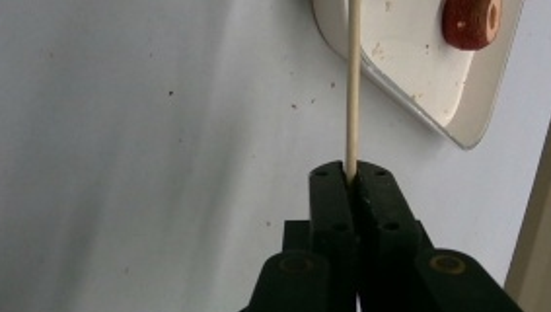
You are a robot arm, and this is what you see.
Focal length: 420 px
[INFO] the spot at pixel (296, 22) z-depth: 133 mm
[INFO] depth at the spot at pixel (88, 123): 94 mm
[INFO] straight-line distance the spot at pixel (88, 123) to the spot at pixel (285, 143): 62 mm
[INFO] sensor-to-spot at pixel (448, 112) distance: 219 mm
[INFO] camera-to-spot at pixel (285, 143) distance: 139 mm
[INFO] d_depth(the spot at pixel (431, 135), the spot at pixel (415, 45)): 36 mm
